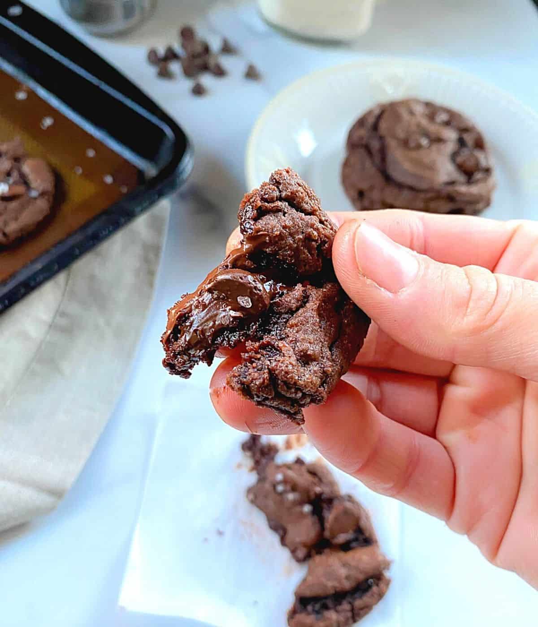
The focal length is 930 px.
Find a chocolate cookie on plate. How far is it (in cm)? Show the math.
Position in the image: (417, 161)
Opposite edges: (348, 149), (492, 173)
Span in the image = sqrt((492 - 348)**2 + (173 - 149)**2) = 146 px
Actual span ~ 7.5 cm
Distance = focal length * actual span / span in the image = 930 * 7.5 / 146 = 47.8 cm
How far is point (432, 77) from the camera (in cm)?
53.4
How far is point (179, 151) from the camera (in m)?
0.457
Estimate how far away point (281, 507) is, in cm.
40.7
